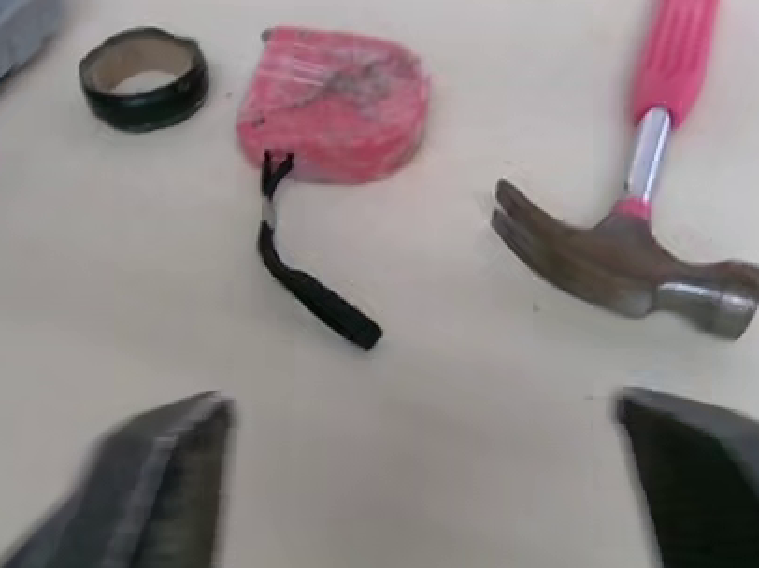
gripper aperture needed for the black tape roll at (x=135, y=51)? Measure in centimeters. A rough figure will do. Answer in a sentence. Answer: The black tape roll at (x=135, y=51) is roughly 4 cm across.
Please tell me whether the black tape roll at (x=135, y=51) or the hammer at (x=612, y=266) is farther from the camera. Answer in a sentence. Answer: Given the black tape roll at (x=135, y=51) and the hammer at (x=612, y=266), the farther one from the lens is the black tape roll.
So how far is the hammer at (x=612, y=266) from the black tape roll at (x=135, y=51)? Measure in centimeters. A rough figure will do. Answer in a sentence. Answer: Going straight from the hammer at (x=612, y=266) to the black tape roll at (x=135, y=51) covers 18 cm.
